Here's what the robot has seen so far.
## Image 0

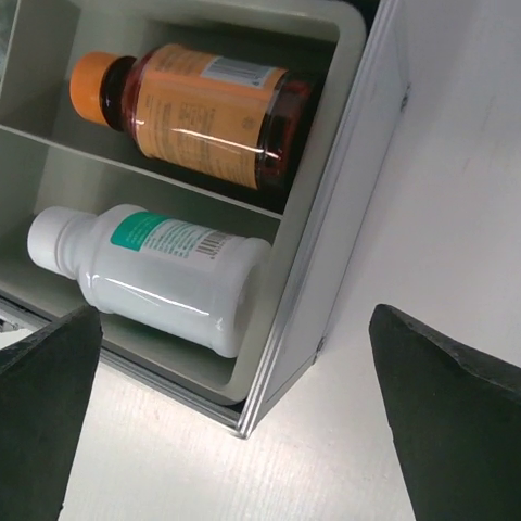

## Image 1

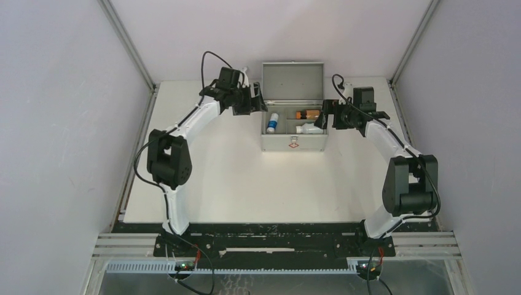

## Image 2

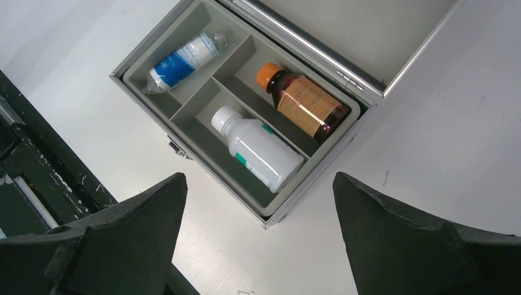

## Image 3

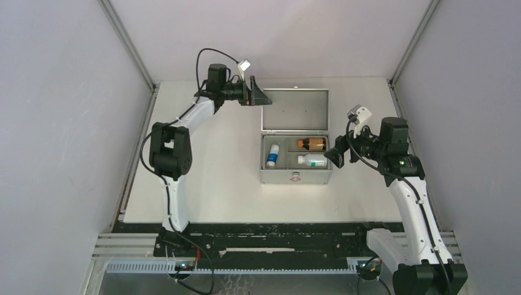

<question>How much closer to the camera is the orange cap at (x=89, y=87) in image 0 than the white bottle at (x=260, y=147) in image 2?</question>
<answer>3.0 inches</answer>
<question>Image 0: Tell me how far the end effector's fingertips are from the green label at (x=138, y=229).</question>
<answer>around 2.2 inches</answer>
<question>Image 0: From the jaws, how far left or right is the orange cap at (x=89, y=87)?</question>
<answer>2.2 inches left</answer>
